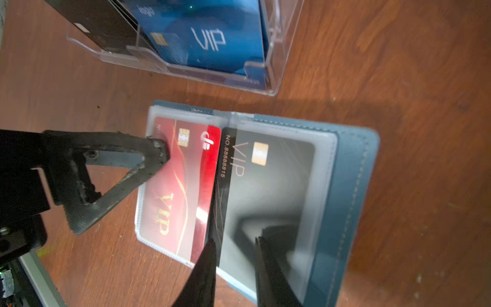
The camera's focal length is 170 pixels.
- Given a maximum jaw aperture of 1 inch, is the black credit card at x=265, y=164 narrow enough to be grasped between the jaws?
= Nope.
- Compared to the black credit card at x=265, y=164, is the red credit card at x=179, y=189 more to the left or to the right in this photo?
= left
